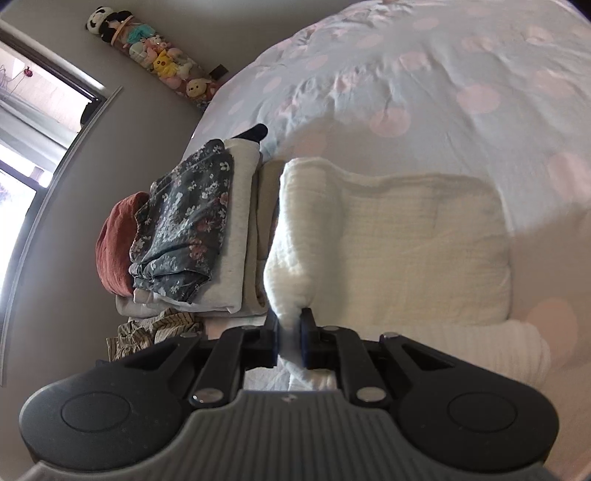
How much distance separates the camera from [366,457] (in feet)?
0.124

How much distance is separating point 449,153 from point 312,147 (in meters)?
0.245

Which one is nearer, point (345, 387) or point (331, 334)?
point (345, 387)

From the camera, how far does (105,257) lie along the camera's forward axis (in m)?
0.549

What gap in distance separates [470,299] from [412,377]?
17.8 centimetres

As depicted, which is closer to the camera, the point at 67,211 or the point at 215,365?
the point at 215,365

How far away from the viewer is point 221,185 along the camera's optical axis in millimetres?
411

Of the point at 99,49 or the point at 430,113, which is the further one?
the point at 99,49

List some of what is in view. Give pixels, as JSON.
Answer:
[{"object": "white crinkled garment", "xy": [424, 252]}]

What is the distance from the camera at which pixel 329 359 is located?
90 millimetres

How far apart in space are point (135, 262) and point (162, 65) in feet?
5.771

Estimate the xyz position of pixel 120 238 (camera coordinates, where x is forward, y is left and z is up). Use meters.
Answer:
(0.512, 0.365, 0.023)

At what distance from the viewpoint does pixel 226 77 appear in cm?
178.8

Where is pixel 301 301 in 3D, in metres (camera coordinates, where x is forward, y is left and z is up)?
(0.128, -0.005, -0.024)

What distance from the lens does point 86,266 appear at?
118.1 cm

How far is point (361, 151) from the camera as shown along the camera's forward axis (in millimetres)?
400

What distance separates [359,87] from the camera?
46.5cm

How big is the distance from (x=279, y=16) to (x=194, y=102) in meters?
0.896
